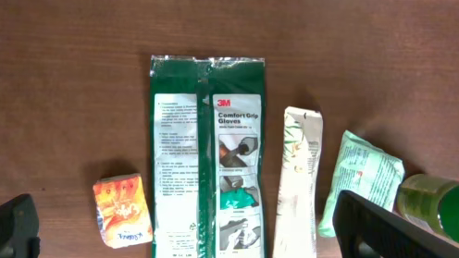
- Would you say the small orange packet near (x=122, y=205) is wider than 9 centimeters?
- no
- To get to the small orange packet near (x=122, y=205), must the dark green packet near (x=206, y=92) move right or left in the picture?
- left
- I'm trying to figure out the layout here. Is the small orange packet near (x=122, y=205) on the left or the right of the pale green pack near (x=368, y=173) in the photo?
- left
- Going by the picture alone, is the pale green pack up or down from the dark green packet near (x=206, y=92)? One word.
- down
- The small orange packet near (x=122, y=205) remains still. In the picture, must the dark green packet near (x=206, y=92) travel down or up to get to it?
- down
